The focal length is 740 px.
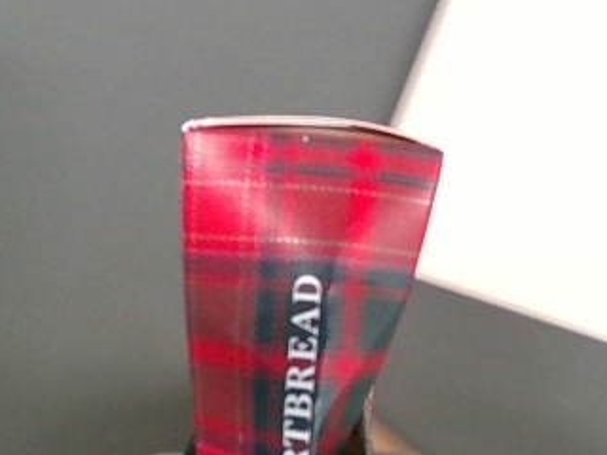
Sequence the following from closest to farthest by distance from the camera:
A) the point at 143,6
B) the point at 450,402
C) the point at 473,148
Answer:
the point at 143,6
the point at 473,148
the point at 450,402

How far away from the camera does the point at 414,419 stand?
55.9cm

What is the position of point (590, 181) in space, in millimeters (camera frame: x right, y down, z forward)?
(202, -33, 507)

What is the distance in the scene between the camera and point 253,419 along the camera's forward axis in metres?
0.124

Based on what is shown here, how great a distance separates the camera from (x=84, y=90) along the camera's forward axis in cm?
47.8

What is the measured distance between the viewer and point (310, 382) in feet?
0.402

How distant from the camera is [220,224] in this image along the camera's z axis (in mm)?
122

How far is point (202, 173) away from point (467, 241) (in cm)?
41.7

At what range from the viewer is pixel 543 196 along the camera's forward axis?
0.509m

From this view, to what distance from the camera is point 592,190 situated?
50.9 cm

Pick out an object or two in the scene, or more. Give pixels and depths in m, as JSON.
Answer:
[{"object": "red cookie box", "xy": [294, 376], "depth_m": 0.122}]

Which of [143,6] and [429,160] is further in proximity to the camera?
[143,6]

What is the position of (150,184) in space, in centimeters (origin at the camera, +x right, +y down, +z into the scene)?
(-10.2, -2.9, 49.8)

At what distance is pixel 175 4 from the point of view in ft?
1.522

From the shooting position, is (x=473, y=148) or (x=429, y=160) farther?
(x=473, y=148)

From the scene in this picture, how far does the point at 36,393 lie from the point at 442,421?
0.297 metres

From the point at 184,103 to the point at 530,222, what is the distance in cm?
25.2

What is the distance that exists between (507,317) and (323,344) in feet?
1.449
